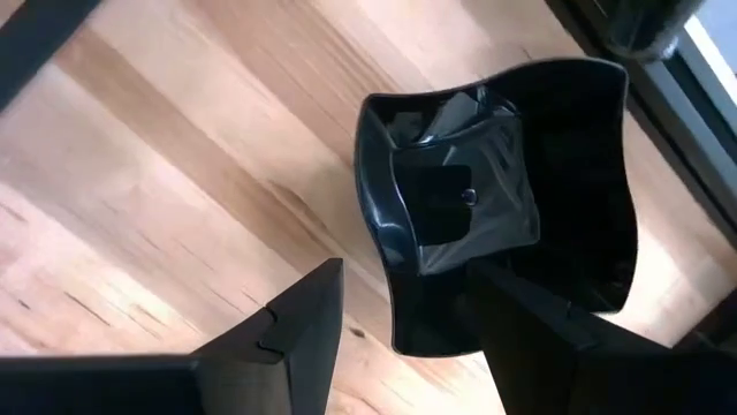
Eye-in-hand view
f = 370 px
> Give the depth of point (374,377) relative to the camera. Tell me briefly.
Roughly 162 millimetres.
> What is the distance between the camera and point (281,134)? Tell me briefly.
It's roughly 136 millimetres from the lens.
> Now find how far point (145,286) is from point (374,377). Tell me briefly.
About 100 millimetres, straight-line.
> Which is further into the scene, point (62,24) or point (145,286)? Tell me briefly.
The farther one is point (145,286).
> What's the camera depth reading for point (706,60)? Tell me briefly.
Point (706,60) sits about 130 millimetres away.
